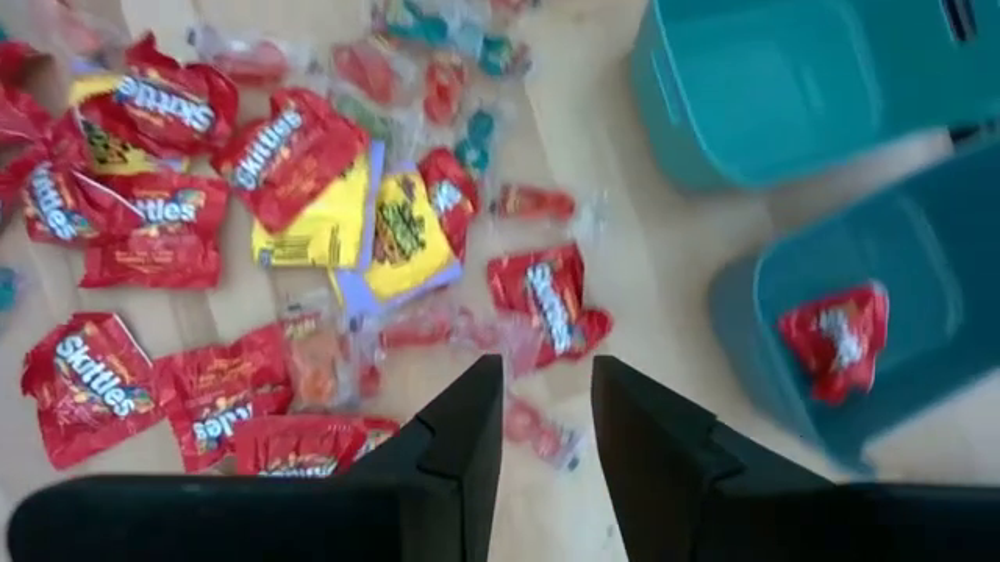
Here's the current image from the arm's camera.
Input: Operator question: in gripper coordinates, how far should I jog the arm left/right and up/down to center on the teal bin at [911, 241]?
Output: 28.7 centimetres right, then 4.2 centimetres down
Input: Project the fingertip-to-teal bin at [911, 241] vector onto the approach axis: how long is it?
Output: 25.6 centimetres
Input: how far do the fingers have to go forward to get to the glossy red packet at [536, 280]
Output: 21.1 centimetres
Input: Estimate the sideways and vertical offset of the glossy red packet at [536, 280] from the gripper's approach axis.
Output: 1.2 centimetres right, then 5.6 centimetres down
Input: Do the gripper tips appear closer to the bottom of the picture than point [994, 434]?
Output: no
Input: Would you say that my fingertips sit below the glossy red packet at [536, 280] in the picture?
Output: yes
